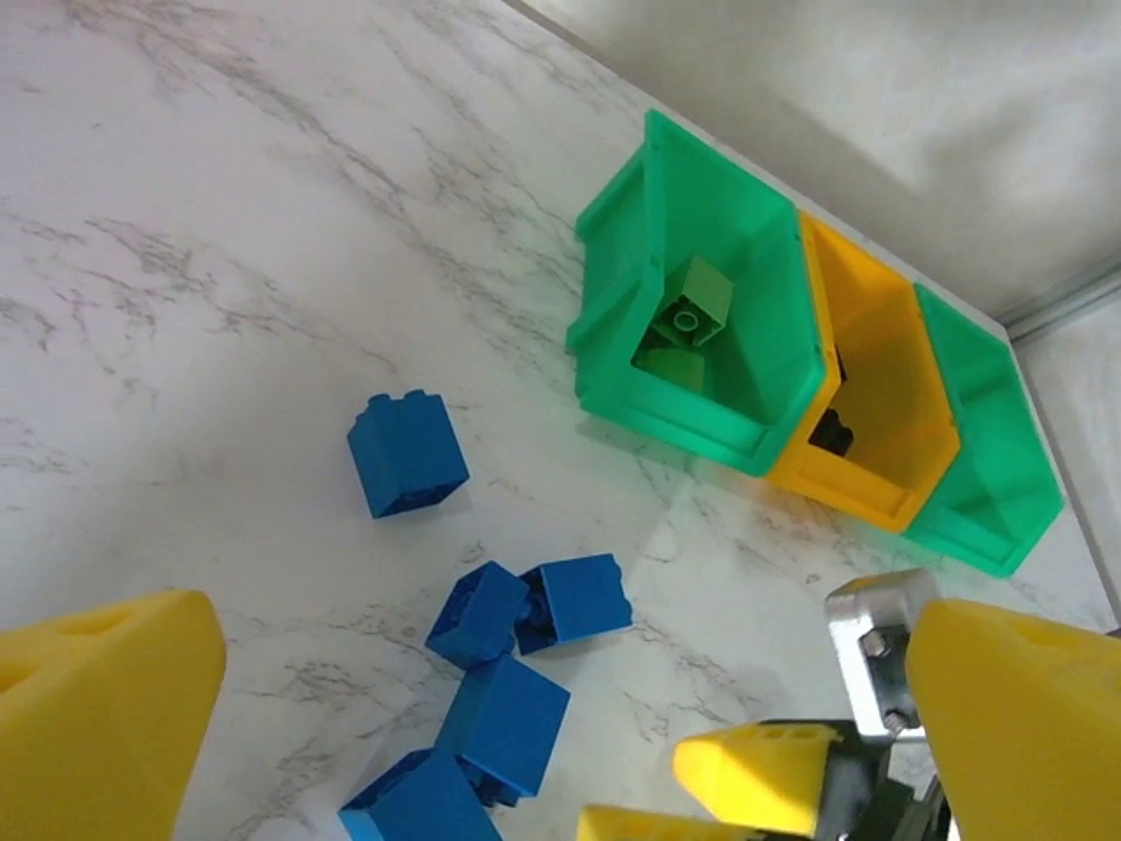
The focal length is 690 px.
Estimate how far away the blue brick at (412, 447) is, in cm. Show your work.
Actual size ≈ 4.2 cm
Opposite edges: (355, 466), (453, 434)
Apparent size = sqrt((453 - 355)^2 + (466 - 434)^2) = 103 px
Distance = focal length * actual size / apparent size = 690 * 4.2 / 103 = 28.1 cm
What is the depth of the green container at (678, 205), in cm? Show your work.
Actual size ≈ 17.4 cm
Opposite edges: (577, 231), (816, 389)
Apparent size = sqrt((816 - 577)^2 + (389 - 231)^2) = 287 px
Distance = focal length * actual size / apparent size = 690 * 17.4 / 287 = 41.8 cm
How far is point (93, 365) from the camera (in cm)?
24.7
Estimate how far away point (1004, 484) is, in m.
0.500
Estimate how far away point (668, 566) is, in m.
0.354
